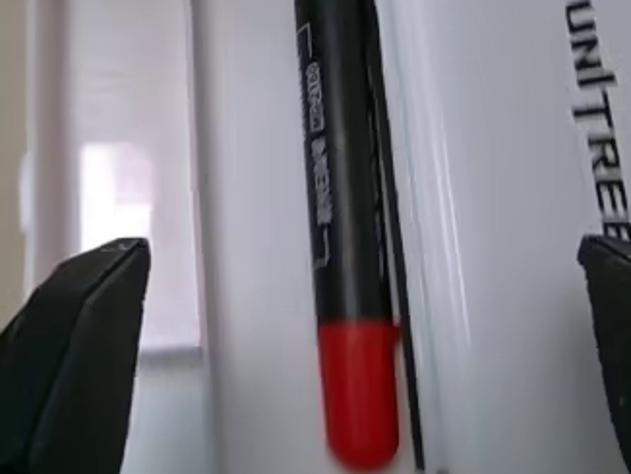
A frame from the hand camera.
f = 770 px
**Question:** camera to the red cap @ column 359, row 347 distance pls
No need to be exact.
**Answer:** approximately 169 mm

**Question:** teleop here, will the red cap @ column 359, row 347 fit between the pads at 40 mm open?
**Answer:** yep

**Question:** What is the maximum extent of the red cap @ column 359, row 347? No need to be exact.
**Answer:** approximately 33 mm

